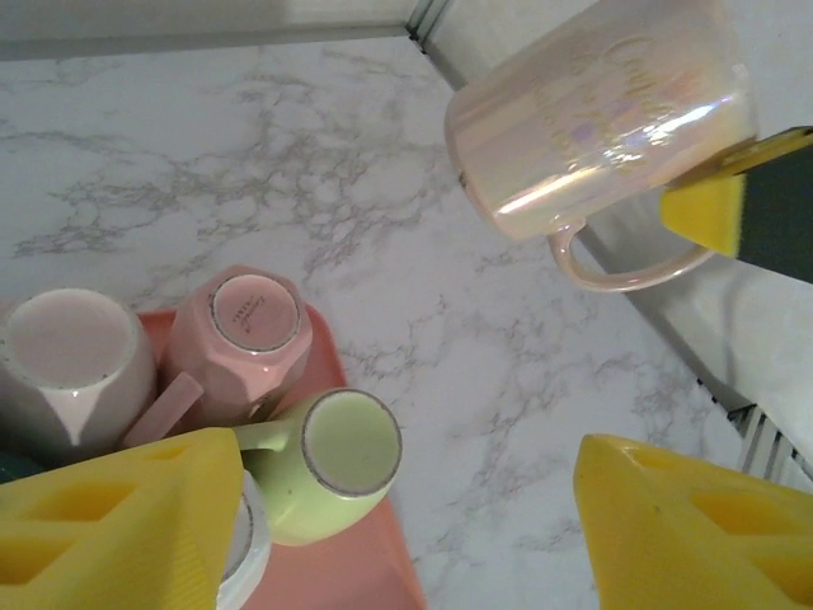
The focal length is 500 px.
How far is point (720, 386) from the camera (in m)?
0.68
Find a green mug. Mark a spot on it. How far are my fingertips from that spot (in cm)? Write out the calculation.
Where the fingertips would meet: at (409, 458), depth ~ 9.5 cm
Green mug: at (324, 464), depth ~ 24.5 cm
Forward = object depth - fingertip depth = 24.5 - 9.5 = 15.0 cm
Right of the fingertips ~ -4.1 cm
Down from the fingertips ~ 5.0 cm
Distance = sqrt(forward**2 + right**2 + down**2) = sqrt(15.0**2 + (-4.1)**2 + 5.0**2) = 16.3 cm
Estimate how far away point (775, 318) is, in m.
0.61
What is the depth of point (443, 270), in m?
0.51
